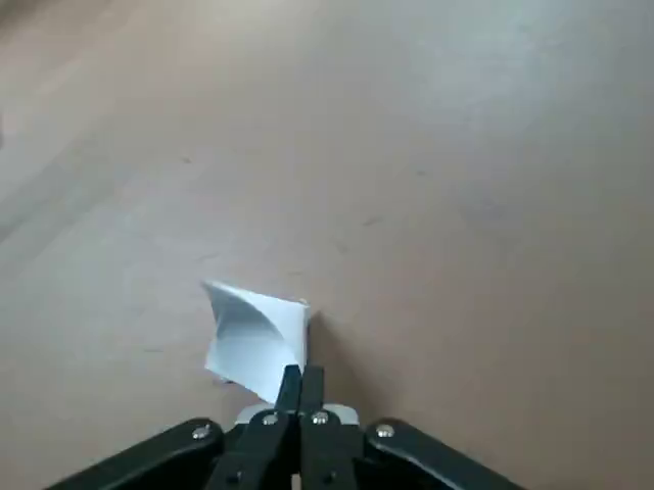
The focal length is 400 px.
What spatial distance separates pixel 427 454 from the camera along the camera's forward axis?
9.3 cm

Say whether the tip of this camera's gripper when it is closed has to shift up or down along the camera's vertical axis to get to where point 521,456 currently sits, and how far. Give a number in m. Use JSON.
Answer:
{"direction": "down", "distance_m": 0.018}

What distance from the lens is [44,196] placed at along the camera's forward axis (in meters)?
0.316

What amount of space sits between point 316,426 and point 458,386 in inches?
2.80

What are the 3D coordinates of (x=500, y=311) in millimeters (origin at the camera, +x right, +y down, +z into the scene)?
(69, 26, 159)

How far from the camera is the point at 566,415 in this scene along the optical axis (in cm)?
13.6

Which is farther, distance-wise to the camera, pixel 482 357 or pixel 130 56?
pixel 130 56

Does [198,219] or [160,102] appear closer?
[198,219]

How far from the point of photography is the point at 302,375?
13.9 cm

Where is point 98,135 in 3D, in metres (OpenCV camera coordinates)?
(-0.194, -0.094, 0.332)

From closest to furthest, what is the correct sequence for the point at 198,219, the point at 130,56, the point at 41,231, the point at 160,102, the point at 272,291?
1. the point at 272,291
2. the point at 198,219
3. the point at 41,231
4. the point at 160,102
5. the point at 130,56

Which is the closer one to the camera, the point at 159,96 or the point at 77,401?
the point at 77,401

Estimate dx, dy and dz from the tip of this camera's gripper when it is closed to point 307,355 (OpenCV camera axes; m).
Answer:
(0.000, -0.009, 0.010)

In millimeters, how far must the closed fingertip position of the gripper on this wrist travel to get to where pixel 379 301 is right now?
49

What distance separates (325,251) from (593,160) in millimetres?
129

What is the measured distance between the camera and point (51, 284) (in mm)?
263

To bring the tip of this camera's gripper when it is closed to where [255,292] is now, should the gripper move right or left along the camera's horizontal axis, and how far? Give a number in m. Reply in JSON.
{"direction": "left", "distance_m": 0.029}

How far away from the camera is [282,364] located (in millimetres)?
167

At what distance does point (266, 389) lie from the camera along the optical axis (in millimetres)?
168

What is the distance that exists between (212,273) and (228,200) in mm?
48

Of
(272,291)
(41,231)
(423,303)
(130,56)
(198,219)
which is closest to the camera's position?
(423,303)

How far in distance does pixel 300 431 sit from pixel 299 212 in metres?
0.130

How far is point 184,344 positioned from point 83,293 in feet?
0.308

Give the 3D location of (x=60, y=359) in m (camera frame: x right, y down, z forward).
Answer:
(-0.156, 0.066, 0.229)

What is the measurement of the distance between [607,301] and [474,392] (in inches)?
2.38

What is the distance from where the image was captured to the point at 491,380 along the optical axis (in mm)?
149

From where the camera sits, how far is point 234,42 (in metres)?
0.326
